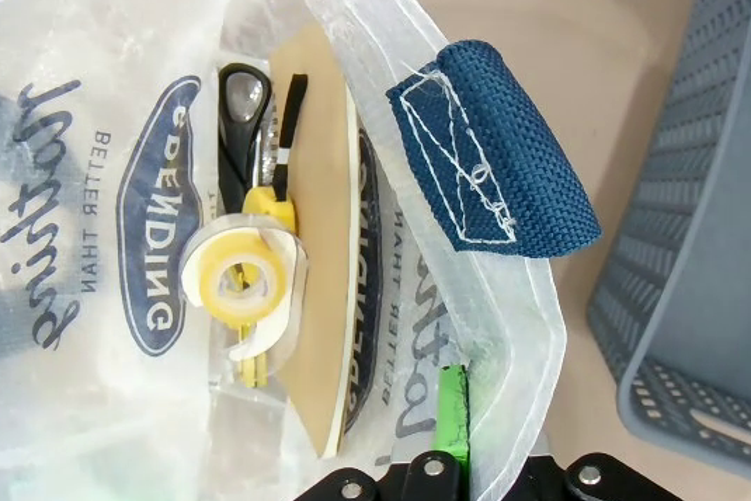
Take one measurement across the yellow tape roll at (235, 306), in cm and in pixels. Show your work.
True size ~ 3.8 cm
Edge pixels: (207, 247), (272, 312)
Size in the image = sqrt((272 - 207)**2 + (312 - 247)**2) = 92 px
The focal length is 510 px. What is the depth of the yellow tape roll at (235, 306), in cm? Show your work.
Depth = focal length * true size / size in the image = 510 * 3.8 / 92 = 21.1 cm
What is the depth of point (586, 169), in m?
0.310
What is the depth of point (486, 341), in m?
0.126
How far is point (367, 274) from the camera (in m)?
0.168
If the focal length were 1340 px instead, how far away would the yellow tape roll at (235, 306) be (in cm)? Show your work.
Depth = focal length * true size / size in the image = 1340 * 3.8 / 92 = 55.3 cm
